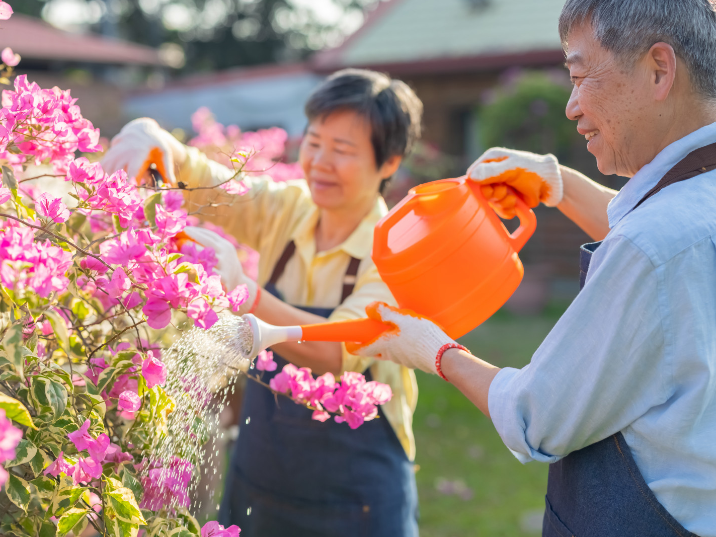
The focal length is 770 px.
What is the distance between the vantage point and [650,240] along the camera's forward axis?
1101mm

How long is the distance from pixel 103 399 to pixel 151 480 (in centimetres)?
15

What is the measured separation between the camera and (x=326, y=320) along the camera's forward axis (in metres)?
1.86

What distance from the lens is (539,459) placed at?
4.07 feet

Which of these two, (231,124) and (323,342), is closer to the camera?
(323,342)

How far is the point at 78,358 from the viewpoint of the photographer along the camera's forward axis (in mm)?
1416

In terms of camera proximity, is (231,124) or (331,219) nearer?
(331,219)

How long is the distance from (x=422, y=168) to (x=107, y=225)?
6.72 meters

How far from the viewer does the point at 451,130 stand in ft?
33.1

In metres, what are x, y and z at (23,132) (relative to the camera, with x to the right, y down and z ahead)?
(-0.55, -0.22, 1.25)

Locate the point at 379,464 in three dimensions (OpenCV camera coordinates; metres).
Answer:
(0.05, 0.49, 1.95)

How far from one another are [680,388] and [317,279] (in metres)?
1.12

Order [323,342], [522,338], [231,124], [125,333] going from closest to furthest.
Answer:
[125,333], [323,342], [522,338], [231,124]

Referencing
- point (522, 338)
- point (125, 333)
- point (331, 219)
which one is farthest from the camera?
point (522, 338)

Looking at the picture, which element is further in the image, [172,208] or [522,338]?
[522,338]

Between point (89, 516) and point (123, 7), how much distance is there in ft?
78.6

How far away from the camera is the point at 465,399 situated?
17.8ft

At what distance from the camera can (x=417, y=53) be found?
1001 centimetres

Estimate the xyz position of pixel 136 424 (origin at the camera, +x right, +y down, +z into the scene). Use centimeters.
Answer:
(-36, 25, 126)

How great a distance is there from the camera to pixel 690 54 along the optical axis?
117cm

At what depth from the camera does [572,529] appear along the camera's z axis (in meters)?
1.33

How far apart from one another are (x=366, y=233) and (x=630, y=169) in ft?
2.80

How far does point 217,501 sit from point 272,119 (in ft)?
33.3
